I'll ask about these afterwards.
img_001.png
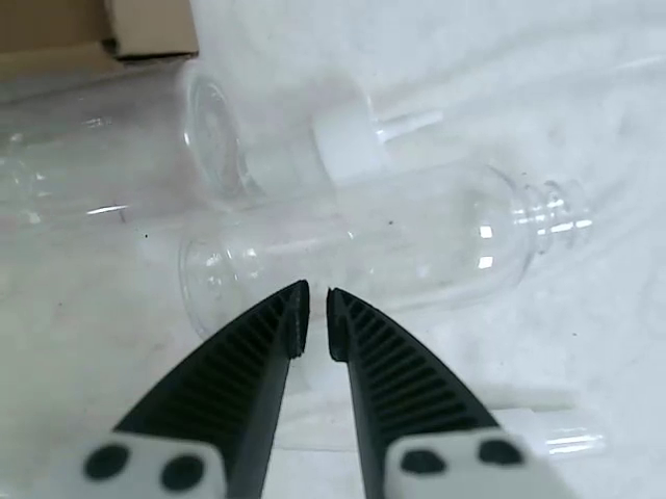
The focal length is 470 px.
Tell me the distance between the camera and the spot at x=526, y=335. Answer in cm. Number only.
17.0
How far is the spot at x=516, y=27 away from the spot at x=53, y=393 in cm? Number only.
20.4
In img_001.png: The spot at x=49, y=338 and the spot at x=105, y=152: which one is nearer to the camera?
spot at x=105, y=152
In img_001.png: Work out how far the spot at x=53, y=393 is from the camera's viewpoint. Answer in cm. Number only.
18.1
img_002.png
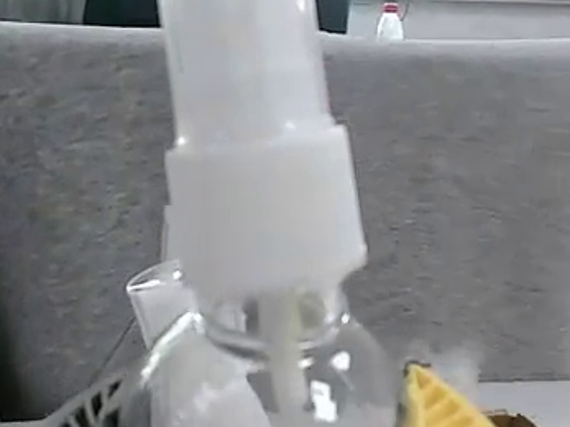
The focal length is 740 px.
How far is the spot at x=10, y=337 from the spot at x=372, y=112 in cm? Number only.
21.7
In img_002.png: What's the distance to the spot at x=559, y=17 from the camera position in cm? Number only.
258.7
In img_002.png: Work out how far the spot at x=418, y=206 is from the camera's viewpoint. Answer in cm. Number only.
37.1
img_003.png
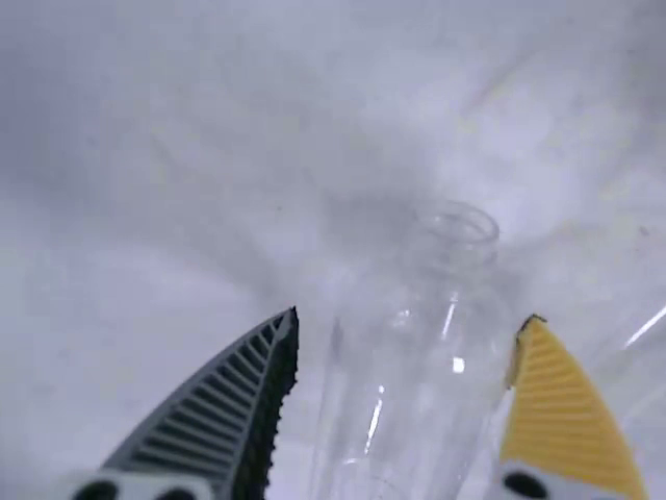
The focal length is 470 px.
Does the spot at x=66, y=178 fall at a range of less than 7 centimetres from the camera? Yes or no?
no
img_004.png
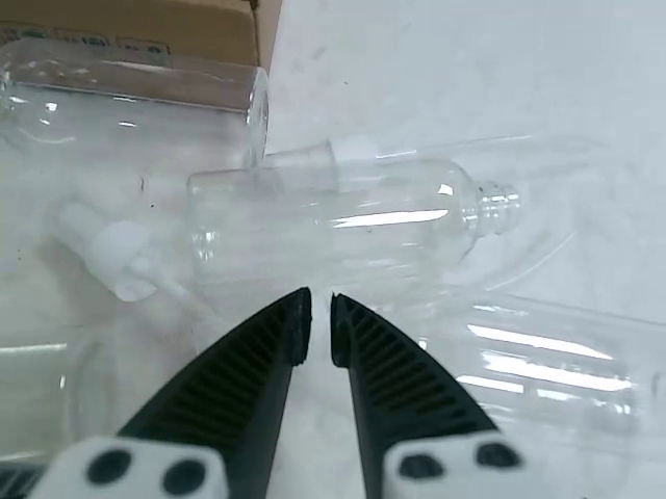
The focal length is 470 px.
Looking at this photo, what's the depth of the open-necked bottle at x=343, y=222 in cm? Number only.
18.8
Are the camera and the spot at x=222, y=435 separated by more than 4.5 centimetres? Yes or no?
yes
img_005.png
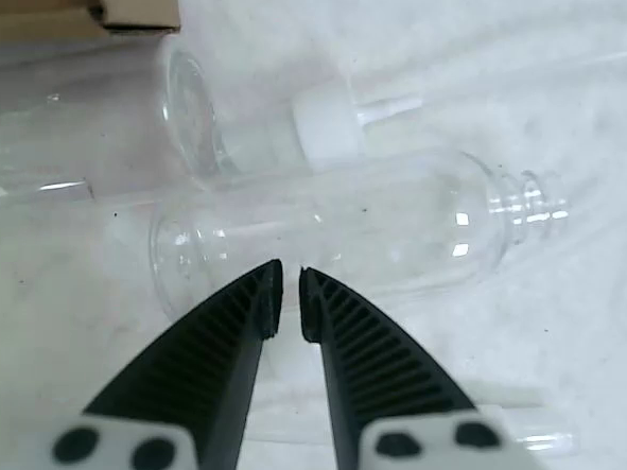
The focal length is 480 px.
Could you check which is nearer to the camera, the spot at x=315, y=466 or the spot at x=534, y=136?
spot at x=534, y=136
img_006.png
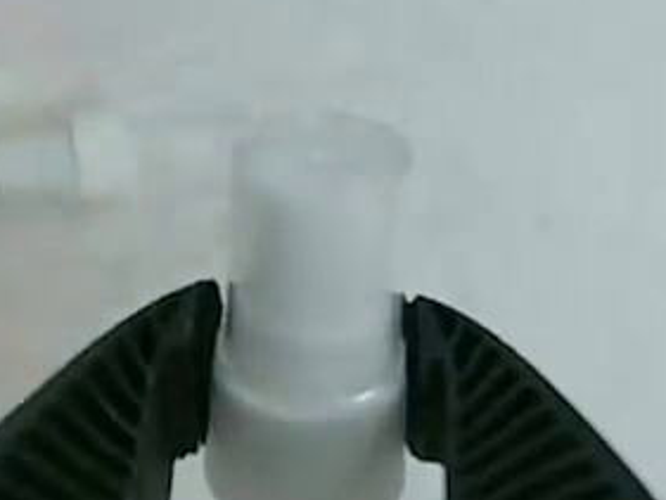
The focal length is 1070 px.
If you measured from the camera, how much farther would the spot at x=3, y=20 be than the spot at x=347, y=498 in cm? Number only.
16.0
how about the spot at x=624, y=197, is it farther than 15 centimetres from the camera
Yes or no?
yes
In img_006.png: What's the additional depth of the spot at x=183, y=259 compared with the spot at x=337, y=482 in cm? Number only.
15.7
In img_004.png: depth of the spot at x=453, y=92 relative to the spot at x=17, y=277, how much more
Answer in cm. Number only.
6.2
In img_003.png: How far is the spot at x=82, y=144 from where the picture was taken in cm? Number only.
11.3
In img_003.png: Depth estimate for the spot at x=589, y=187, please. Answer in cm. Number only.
11.5
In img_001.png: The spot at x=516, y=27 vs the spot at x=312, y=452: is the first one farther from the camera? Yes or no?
no
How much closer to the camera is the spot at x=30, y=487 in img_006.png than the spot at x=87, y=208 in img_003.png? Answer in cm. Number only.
2.1
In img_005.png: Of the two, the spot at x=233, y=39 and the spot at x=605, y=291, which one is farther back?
spot at x=605, y=291
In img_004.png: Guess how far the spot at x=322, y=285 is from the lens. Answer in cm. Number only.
18.0
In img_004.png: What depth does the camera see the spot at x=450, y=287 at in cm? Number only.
18.5
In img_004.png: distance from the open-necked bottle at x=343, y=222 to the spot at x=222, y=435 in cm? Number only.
11.5
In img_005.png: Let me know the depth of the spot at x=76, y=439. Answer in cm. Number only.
7.3
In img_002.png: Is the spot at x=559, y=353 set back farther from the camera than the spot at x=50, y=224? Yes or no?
yes
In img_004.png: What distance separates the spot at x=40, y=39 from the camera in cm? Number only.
18.0
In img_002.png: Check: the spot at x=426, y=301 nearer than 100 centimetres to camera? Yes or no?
yes
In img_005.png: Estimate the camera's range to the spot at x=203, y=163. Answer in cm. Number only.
14.9
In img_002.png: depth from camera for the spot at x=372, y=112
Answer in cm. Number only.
34.9
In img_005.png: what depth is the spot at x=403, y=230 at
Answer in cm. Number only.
15.5
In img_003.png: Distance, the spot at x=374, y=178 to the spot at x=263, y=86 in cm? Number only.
3.3
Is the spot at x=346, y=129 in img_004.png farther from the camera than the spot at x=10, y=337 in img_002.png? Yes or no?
no
